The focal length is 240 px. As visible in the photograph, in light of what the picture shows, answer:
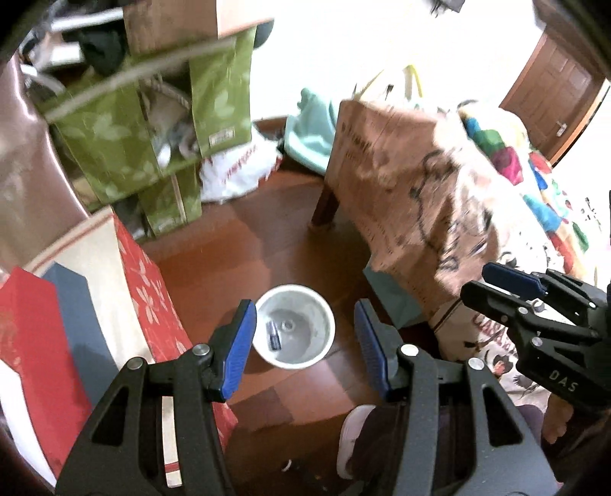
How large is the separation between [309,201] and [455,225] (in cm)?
60.9

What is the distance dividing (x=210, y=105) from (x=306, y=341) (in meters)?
0.606

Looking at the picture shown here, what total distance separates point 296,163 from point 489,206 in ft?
2.588

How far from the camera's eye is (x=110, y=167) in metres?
0.322

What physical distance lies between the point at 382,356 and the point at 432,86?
6.140ft

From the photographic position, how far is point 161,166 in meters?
0.412

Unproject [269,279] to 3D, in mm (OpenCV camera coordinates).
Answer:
(-112, 102, 715)

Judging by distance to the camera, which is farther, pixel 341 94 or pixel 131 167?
pixel 341 94

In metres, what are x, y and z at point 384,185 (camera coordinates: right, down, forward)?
(0.159, -0.122, 0.445)

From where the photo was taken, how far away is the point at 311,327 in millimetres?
602

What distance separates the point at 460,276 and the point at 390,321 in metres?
0.401

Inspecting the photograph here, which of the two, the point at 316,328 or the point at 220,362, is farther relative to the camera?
the point at 316,328

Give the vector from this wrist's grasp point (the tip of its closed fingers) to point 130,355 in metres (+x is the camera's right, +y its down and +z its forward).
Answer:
(-0.267, 0.133, 0.124)

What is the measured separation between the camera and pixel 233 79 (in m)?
0.348

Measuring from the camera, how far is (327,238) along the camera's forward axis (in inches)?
32.61

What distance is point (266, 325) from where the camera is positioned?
0.624 m

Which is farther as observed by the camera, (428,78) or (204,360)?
(428,78)

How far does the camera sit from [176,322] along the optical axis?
515 mm

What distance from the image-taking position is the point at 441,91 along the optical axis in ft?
4.248

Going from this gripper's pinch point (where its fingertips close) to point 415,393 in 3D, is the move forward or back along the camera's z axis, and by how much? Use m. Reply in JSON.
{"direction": "back", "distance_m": 0.078}

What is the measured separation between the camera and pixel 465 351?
0.354 meters

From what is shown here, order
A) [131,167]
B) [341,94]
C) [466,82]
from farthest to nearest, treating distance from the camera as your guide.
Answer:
1. [466,82]
2. [341,94]
3. [131,167]

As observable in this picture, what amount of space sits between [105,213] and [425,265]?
2.125 ft

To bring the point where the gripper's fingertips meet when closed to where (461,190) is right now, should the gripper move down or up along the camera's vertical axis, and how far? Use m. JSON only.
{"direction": "up", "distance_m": 0.130}

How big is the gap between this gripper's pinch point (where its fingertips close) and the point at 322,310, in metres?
0.411

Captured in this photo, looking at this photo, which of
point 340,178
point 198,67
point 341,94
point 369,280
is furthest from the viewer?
point 341,94

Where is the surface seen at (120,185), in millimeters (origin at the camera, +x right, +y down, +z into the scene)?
(-393, -129, 372)
